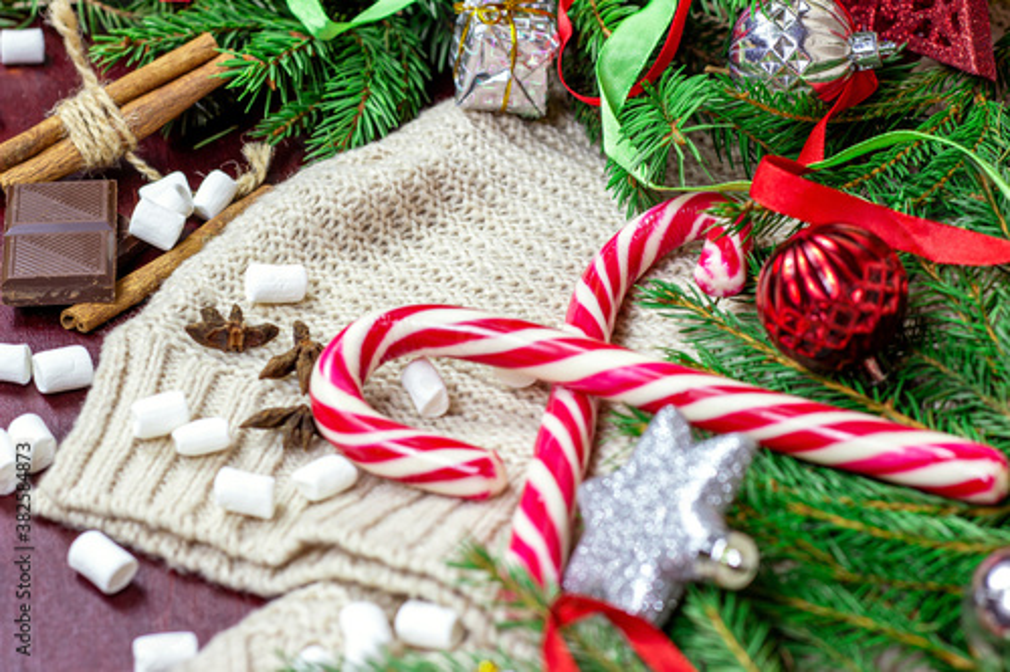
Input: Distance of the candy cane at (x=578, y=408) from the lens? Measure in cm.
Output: Around 33 centimeters
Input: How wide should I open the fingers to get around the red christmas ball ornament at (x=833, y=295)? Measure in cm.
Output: Around 3 centimeters
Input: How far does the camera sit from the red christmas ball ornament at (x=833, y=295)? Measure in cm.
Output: Around 30 centimeters
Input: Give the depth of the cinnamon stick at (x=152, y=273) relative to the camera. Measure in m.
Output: Around 0.38 meters
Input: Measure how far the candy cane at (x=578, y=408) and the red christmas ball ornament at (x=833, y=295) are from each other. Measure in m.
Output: Around 0.06 meters
